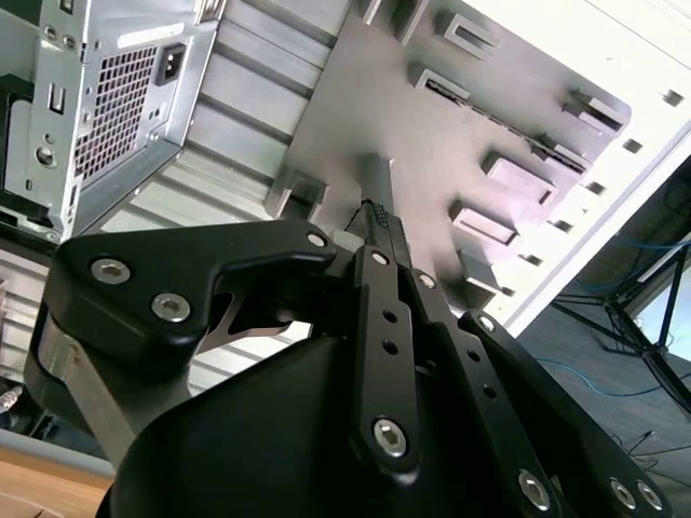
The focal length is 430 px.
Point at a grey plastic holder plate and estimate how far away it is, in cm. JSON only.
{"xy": [378, 103], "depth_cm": 31.5}
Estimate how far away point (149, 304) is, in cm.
7.4
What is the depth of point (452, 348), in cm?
9.7
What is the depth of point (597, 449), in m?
0.09
